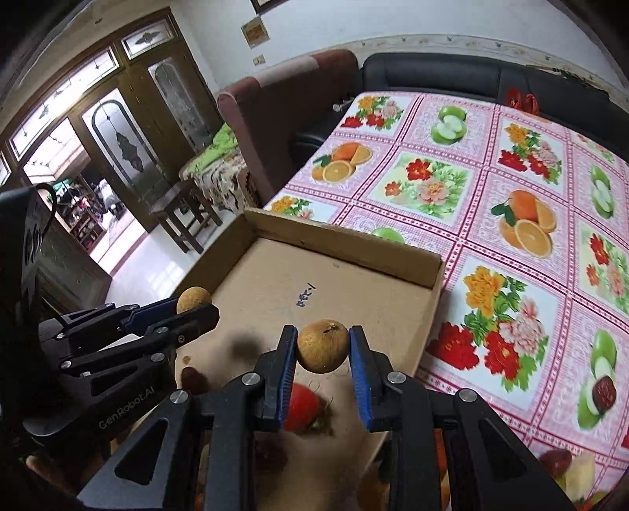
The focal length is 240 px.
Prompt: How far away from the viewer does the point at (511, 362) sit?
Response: 0.124 m

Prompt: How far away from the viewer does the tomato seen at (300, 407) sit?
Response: 0.126 m

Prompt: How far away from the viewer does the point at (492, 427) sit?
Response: 0.047 m

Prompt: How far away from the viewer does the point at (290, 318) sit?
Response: 0.194 m

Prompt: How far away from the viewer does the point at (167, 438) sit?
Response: 0.045 m

